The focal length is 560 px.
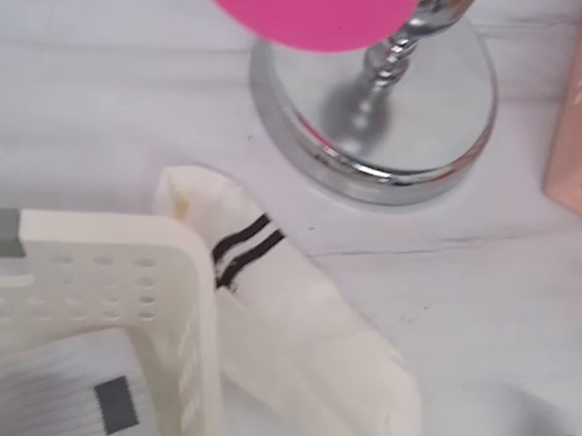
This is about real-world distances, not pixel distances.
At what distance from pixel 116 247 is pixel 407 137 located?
0.186m

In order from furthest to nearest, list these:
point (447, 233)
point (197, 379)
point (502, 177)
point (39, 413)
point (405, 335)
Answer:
point (502, 177), point (447, 233), point (405, 335), point (39, 413), point (197, 379)

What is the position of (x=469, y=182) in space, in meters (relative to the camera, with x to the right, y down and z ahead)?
(0.102, -0.016, 0.346)

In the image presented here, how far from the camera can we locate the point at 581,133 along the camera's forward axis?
1.132 ft

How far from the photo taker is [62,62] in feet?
1.004

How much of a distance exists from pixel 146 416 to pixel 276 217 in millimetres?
122

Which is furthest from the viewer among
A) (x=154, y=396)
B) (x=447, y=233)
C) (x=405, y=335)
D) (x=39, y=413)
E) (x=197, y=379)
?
(x=447, y=233)

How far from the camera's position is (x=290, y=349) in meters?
0.264

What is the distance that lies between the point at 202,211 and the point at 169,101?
2.72 inches

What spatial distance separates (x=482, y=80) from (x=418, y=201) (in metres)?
0.081

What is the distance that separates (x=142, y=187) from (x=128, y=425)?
4.62 inches

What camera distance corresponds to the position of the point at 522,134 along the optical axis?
14.73 inches

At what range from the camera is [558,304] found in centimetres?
32.7

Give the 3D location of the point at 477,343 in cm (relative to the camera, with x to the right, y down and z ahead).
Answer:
(9.8, 6.4, 30.2)

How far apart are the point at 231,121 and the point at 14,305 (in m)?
0.153

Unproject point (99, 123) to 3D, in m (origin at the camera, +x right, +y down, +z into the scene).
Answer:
(-0.100, -0.044, 0.296)

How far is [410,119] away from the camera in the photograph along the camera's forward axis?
0.327 metres

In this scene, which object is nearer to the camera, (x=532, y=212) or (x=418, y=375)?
(x=418, y=375)

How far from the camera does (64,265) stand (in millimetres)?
194

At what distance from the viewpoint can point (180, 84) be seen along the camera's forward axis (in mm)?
320

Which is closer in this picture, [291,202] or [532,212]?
[291,202]

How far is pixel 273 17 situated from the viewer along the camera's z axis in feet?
0.591

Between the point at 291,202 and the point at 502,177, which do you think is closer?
the point at 291,202
